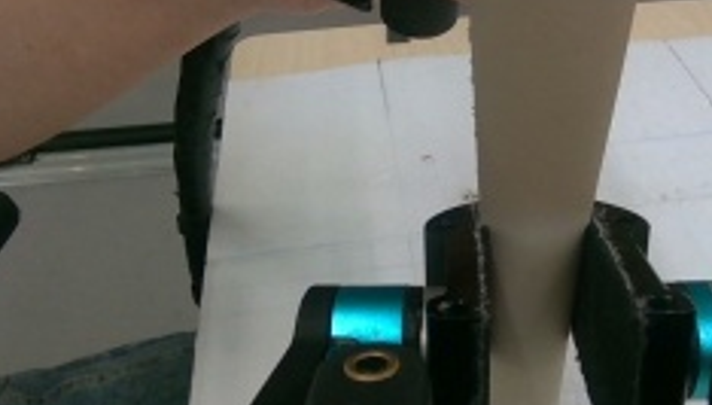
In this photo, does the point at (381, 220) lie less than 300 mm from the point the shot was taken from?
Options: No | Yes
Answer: No
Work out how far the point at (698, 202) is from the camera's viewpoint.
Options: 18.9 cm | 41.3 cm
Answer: 41.3 cm
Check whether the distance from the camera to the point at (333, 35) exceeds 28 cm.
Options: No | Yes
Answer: Yes
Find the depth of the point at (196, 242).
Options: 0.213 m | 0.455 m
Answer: 0.455 m
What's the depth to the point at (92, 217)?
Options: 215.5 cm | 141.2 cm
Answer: 141.2 cm
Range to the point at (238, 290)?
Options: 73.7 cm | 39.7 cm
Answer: 39.7 cm
